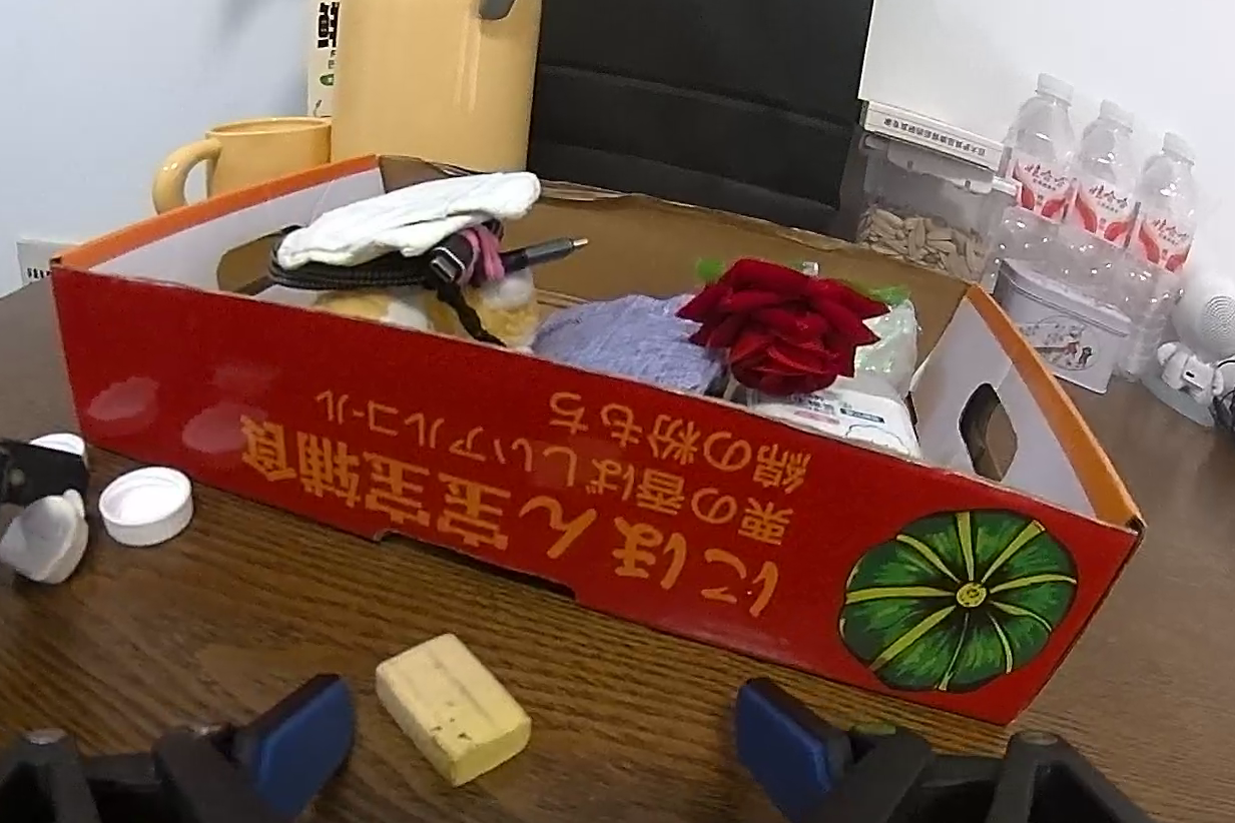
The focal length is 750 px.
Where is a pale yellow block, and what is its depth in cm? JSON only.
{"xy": [453, 719], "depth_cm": 15.0}
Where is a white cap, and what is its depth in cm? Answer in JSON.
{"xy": [147, 504], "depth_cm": 19.8}
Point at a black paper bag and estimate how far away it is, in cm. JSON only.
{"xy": [711, 21], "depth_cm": 44.2}
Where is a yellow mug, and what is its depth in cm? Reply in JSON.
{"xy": [245, 166], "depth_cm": 43.8}
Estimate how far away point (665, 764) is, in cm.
15.9
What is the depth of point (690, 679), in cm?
18.1
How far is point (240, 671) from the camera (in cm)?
16.6
